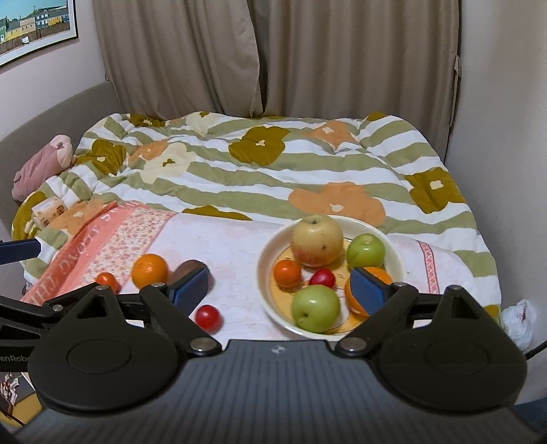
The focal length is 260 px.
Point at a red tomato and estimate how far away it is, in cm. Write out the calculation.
Pixel: (322, 277)
Edge pixels: (311, 276), (335, 279)
Apparent span = sqrt((335 - 311)^2 + (279 - 276)^2) = 24 px
True span: about 3.0 cm
Depth = focal length * true span / apparent span = 260 * 3.0 / 24 = 32.5 cm
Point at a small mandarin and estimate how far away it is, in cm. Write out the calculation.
Pixel: (287, 272)
Edge pixels: (286, 259), (287, 288)
Apparent span = sqrt((287 - 286)^2 + (288 - 259)^2) = 29 px
True span: about 3.8 cm
Depth = focal length * true span / apparent span = 260 * 3.8 / 29 = 34.1 cm
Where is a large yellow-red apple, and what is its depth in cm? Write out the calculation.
Pixel: (316, 240)
Edge pixels: (290, 241), (343, 241)
Apparent span = 343 - 290 = 53 px
True span: about 7.1 cm
Depth = focal length * true span / apparent span = 260 * 7.1 / 53 = 34.8 cm
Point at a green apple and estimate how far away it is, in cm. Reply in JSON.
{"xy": [366, 250], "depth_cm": 31.0}
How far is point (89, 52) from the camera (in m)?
1.120
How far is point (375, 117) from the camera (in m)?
1.074
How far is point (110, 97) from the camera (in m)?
1.339
